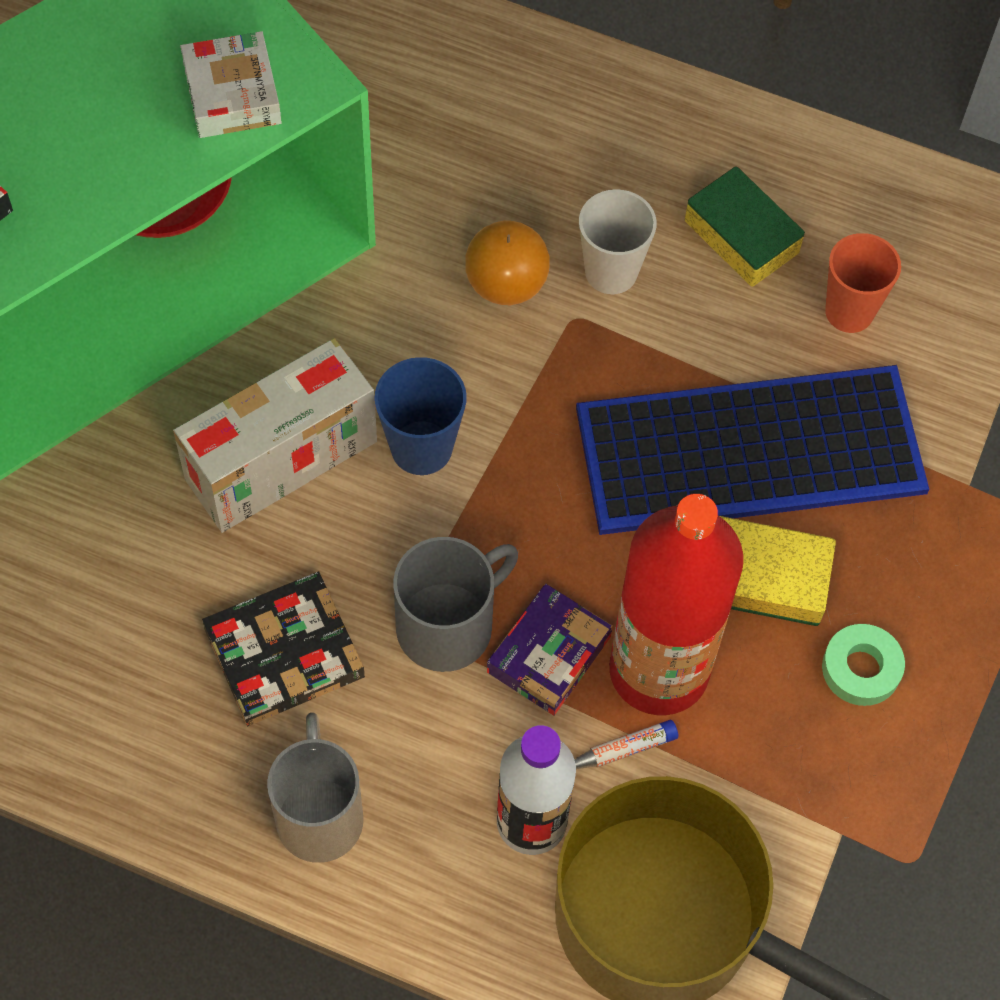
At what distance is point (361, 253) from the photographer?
205.3 centimetres

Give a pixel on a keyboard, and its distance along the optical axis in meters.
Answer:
(752, 447), 1.952 meters

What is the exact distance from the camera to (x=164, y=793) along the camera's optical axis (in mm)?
1815

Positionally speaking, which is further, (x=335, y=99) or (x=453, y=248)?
(x=453, y=248)

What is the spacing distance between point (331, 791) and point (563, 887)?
0.210 m

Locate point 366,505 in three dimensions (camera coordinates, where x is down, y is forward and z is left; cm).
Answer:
(0.5, 193.7, 12.0)

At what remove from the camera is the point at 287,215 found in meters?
2.062

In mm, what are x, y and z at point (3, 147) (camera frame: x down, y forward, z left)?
(-295, 1806, 415)

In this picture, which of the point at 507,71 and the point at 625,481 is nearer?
the point at 625,481

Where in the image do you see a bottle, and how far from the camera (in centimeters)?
(674, 606), 164.6 centimeters

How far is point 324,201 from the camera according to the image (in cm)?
207.0

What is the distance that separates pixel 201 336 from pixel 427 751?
455 mm

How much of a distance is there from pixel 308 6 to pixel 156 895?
3.733ft

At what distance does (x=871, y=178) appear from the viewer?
2.105m

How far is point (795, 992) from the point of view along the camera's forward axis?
8.708 ft

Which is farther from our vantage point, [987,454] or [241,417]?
[987,454]

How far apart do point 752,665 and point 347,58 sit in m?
0.746

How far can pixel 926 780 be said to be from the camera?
183.5cm

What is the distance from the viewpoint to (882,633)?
187.3 centimetres
